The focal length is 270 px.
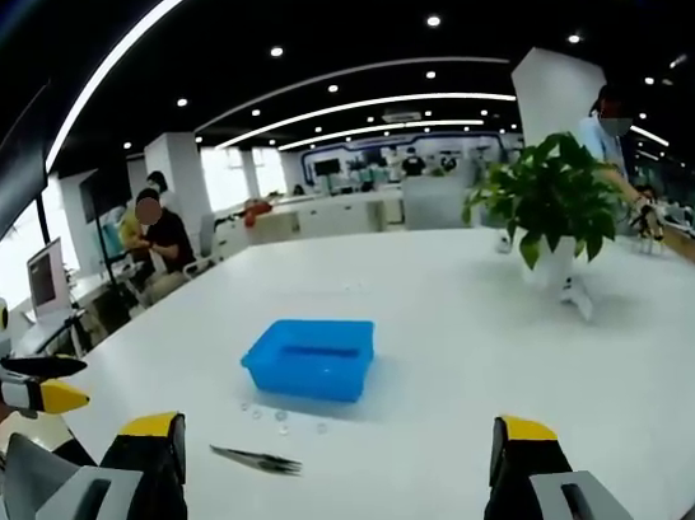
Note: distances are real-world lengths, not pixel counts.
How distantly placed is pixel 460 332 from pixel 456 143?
18.944 feet

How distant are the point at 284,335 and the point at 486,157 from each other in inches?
228.72

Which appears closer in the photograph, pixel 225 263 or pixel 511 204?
pixel 511 204

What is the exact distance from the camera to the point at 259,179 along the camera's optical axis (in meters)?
5.464

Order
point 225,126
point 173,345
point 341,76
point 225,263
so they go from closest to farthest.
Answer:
point 173,345
point 225,263
point 341,76
point 225,126

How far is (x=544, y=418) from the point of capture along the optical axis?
8.13 inches

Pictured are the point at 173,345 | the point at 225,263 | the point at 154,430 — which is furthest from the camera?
the point at 225,263

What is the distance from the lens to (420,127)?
5.135 metres

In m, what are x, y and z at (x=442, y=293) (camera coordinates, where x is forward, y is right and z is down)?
(0.549, 0.204, 0.068)

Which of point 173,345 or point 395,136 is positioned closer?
point 173,345

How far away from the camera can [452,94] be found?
3.857 m

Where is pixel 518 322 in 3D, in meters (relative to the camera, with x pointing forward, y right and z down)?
(0.397, 0.304, 0.102)

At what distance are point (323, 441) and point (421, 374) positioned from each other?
16.0 cm

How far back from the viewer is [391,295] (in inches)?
22.63

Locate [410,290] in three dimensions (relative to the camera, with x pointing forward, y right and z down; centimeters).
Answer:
(58.2, 14.0, 6.6)

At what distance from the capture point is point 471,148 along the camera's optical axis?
488.9 centimetres

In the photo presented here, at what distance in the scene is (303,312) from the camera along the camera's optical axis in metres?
0.557

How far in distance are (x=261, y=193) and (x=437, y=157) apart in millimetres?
3823

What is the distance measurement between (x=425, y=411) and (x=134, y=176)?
5.315m

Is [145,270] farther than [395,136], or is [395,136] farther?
[395,136]

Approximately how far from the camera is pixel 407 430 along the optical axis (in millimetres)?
247

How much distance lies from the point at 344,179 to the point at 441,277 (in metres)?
5.031

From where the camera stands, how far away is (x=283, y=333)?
42.4cm
